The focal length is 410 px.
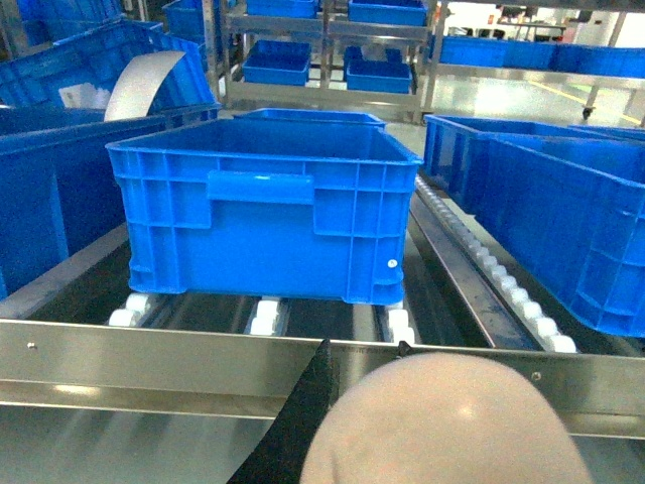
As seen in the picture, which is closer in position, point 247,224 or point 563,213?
point 247,224

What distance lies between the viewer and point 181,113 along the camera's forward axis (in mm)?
833

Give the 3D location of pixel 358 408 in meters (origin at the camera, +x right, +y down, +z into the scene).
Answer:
(0.005, 0.033, 0.085)

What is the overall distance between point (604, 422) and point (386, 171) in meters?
0.321

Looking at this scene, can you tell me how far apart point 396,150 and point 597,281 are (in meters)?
0.266

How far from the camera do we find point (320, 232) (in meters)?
0.414

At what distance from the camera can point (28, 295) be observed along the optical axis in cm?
40.7

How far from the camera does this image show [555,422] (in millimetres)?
85

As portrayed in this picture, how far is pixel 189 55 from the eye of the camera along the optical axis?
3.181 ft

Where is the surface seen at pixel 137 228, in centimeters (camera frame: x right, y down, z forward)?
(-20.4, -2.5, 42.4)

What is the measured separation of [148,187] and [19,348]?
18.7 cm

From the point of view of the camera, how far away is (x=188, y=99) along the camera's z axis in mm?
972

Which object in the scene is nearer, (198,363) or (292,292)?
(198,363)

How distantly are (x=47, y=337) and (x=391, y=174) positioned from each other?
1.139ft

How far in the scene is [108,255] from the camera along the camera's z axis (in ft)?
1.624

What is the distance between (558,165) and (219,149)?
566 mm

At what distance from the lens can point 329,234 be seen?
16.31 inches

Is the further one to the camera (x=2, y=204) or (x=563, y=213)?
(x=563, y=213)

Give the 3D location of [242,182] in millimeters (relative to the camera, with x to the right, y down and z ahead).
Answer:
(-85, -67, 387)

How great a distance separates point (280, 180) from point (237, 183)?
0.042 m

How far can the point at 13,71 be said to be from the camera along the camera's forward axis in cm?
75.1
